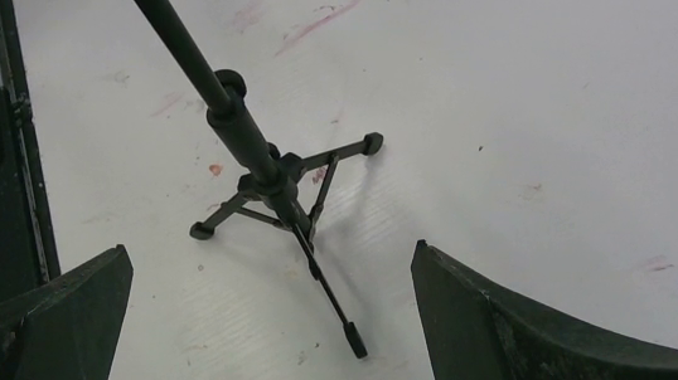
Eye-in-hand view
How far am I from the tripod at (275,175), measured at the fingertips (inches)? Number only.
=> 5.1
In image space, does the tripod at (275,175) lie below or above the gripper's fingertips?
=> above
